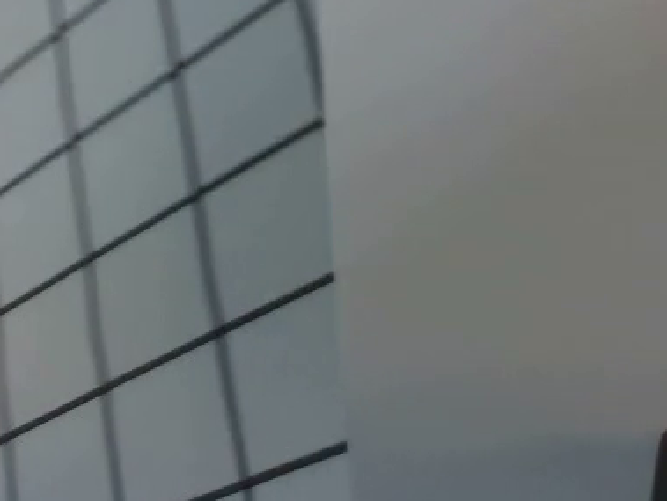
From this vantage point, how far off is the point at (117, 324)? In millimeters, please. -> ~350 millimeters
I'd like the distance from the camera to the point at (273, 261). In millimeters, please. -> ~308 millimeters
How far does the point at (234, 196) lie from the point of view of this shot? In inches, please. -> ~12.7 inches
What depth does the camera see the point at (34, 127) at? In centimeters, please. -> ~40.0 centimeters
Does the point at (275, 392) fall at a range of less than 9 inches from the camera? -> no
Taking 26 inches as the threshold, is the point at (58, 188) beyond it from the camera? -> no
